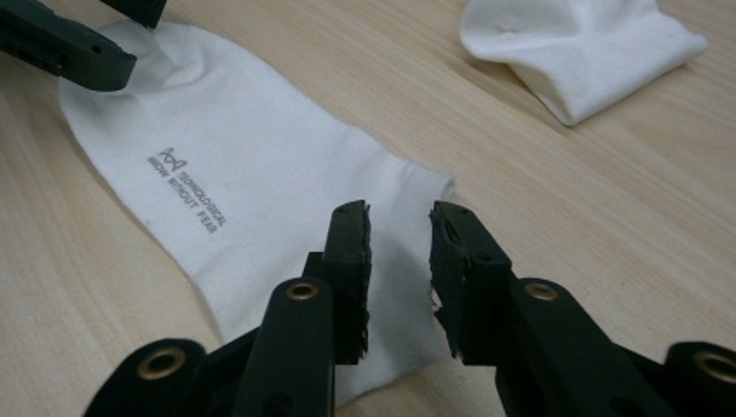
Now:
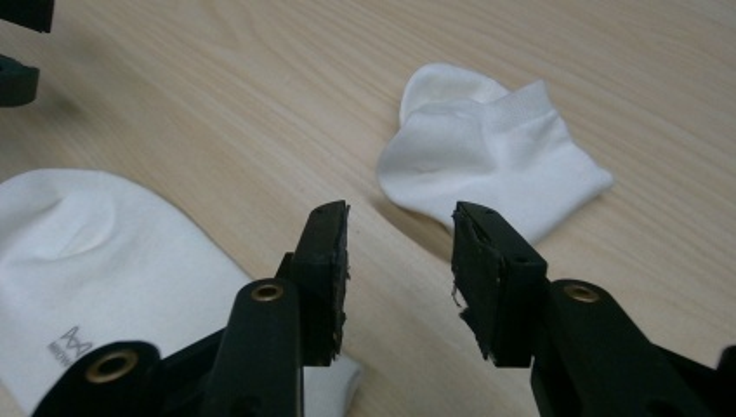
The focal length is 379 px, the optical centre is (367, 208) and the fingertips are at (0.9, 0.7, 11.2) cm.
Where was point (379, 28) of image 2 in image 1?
out of view
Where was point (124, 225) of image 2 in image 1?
[213, 67]
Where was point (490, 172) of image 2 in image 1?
[574, 34]
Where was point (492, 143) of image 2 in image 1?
[576, 6]
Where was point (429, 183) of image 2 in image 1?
[511, 41]
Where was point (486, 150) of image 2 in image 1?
[570, 11]
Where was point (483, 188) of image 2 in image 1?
[568, 45]
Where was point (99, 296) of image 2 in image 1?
[192, 123]
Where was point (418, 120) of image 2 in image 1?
out of view
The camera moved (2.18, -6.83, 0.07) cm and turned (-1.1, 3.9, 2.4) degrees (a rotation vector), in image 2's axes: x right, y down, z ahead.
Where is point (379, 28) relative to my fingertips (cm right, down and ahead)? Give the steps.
In image 1: out of view, so can't triangulate
Depth by eye ~ 23.4 cm
Right of the camera = (x - centre x) * depth / focal length = (379 - 367) * 23.4 / 379 = 0.7 cm
Down from the camera = (y - centre y) * depth / focal length = (28 - 208) * 23.4 / 379 = -11.1 cm
Offset = (right, down, depth) - fingertips = (0.7, -11.1, 23.4) - (0.9, 0.7, 11.2) = (-0.2, -11.8, 12.2) cm
Would closing now pinch that exact spot? no
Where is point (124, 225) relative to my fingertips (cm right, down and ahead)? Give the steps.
In image 1: (213, 67)
Lens distortion: small
With the camera's turn undone = (213, 67) rotated by (1.1, -3.9, -2.4) degrees = (175, 61)
Disparity in y = 61 - 225 = -164 px
Pixels from centre = 61 - 208 = -147 px
Depth = (focal length * move down - pixels from centre * move ahead) / disparity = (379 * (-6.83) - (-147) * 0.07) / (-164) = (-2588.57 - (-10.29)) / (-164) = -2578.28 / (-164) = 15.7 cm
Right of the camera = (x - centre x) * depth / focal length = (124 - 367) * 15.7 / 379 = -10.1 cm
Down from the camera = (y - centre y) * depth / focal length = (225 - 208) * 15.7 / 379 = 0.7 cm
Offset = (right, down, depth) - fingertips = (-10.1, 0.7, 15.7) - (0.9, 0.7, 11.2) = (-11.0, 0.0, 4.5) cm
Would closing now pinch that exact spot? no
